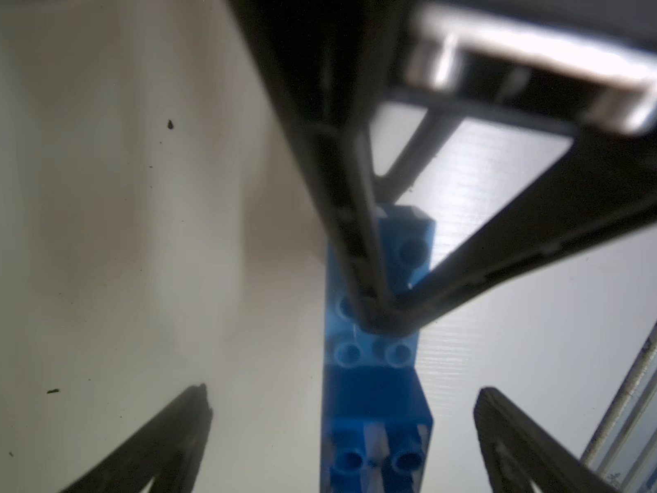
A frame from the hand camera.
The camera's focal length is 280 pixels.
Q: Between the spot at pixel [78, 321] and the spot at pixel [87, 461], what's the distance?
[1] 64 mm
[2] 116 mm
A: [2]
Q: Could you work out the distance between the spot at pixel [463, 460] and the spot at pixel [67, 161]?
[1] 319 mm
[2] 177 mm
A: [1]
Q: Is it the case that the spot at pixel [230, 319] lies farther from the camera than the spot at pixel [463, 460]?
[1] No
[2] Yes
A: [1]
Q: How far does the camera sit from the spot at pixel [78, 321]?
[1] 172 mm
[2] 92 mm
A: [1]
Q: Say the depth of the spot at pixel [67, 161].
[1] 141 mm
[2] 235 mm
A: [1]
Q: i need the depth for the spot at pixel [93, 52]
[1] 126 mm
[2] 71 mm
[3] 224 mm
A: [1]
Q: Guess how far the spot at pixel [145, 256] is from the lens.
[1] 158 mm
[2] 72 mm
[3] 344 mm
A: [1]
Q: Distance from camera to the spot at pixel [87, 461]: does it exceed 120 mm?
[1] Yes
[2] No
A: [1]
